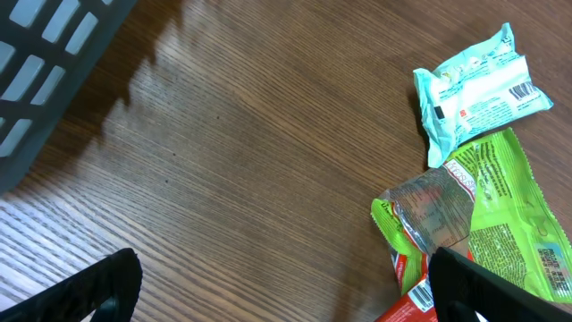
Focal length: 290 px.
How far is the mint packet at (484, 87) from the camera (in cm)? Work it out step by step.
Physical span ≈ 10.3 cm
Edge pixels: (421, 121), (527, 65)
Span in the image = √((527 - 421)² + (121 - 65)²) = 120 px
Distance from the camera = focal length × physical span / span in the image = 290 × 10.3 / 120 = 24.9 cm
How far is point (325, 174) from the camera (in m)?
0.247
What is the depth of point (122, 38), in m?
0.225
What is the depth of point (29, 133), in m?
0.185
